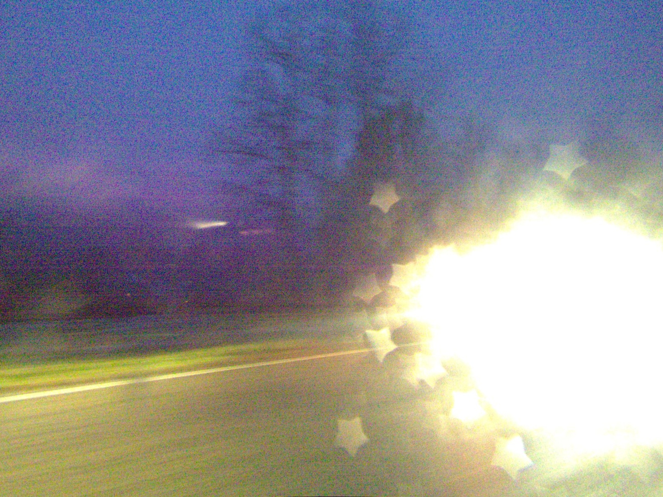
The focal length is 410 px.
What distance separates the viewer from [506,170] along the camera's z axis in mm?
49935

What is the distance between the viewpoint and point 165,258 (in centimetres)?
2867

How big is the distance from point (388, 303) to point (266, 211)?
636cm

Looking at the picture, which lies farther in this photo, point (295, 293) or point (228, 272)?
point (228, 272)

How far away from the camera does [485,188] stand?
175 ft

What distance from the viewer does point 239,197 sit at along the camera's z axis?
16.2 m

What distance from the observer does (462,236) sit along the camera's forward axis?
52775 mm

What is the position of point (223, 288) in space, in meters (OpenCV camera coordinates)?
(-4.52, 1.62, 17.13)

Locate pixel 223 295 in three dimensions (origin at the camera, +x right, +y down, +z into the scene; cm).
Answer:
(-455, 191, 1724)

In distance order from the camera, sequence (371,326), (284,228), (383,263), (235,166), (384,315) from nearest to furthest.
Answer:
1. (371,326)
2. (384,315)
3. (284,228)
4. (235,166)
5. (383,263)

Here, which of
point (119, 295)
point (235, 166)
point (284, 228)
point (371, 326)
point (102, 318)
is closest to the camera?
point (371, 326)

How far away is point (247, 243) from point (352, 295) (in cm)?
551

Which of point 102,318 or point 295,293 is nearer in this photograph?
point 102,318

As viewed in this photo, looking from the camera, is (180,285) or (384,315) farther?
(180,285)

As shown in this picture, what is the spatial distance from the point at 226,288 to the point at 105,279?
4.50m

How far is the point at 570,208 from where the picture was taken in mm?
60374

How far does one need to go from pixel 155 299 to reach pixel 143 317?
320cm

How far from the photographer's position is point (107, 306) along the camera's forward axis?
14987mm

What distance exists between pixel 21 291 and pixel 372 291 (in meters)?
13.5

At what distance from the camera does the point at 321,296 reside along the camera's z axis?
56.2 feet

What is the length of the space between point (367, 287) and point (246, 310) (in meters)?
7.44

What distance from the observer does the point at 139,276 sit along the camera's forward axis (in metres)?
16.8

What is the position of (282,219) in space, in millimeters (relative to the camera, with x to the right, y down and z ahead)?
(-2193, -1270, 18464)
